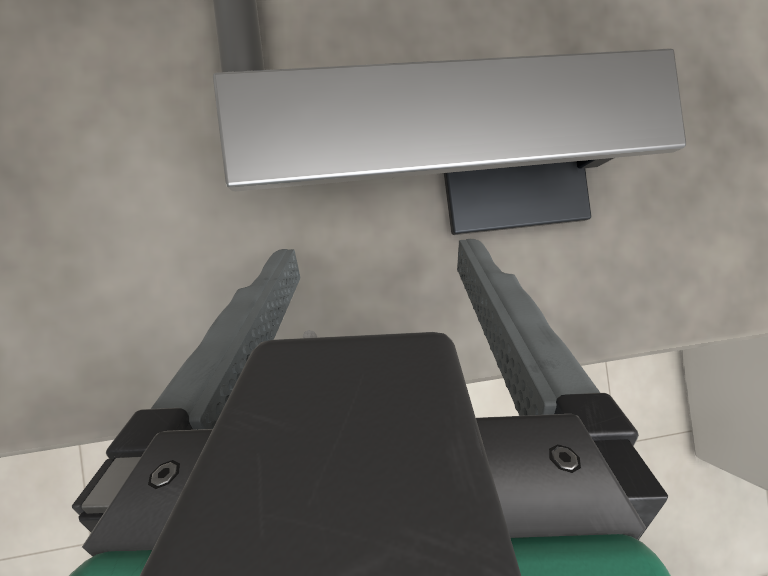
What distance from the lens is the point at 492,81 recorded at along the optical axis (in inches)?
6.01

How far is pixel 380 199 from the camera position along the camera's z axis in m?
0.223

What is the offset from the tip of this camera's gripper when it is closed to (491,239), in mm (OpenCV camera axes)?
(78, -19, 62)

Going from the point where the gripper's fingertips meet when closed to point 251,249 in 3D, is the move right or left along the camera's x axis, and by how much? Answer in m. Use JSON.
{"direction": "left", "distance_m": 0.082}

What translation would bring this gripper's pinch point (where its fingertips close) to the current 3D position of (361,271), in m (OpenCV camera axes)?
(-0.012, 0.004, 0.053)

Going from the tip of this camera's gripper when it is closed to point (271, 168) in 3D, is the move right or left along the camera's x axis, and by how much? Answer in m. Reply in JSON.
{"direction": "left", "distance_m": 0.045}

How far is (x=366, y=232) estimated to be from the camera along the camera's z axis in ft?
0.727

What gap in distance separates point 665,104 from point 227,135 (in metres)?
0.206

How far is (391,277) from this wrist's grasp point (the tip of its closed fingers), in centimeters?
5.6

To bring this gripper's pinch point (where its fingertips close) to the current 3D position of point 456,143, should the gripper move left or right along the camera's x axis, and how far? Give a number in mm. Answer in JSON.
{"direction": "right", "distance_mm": 36}

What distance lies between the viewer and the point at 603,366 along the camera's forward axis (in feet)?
4.015

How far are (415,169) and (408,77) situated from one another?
41mm

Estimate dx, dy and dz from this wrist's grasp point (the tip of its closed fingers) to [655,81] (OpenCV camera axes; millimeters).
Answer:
(136, -86, -7)

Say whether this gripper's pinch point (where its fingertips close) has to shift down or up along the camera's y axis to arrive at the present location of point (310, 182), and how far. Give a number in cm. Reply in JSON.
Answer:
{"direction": "up", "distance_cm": 3.2}

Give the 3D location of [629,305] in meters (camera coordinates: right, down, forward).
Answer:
(0.178, 0.013, 0.240)

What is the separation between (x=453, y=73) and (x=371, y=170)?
59 millimetres

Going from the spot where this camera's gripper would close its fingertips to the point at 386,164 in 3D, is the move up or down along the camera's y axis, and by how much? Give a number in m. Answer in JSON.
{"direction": "up", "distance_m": 0.040}

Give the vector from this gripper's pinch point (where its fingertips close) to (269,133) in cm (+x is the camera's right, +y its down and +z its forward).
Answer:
(-4.6, -5.2, -2.6)

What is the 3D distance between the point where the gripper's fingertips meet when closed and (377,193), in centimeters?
7.4

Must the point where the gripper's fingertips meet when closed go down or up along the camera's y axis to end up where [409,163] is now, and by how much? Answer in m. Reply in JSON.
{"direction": "up", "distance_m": 0.041}
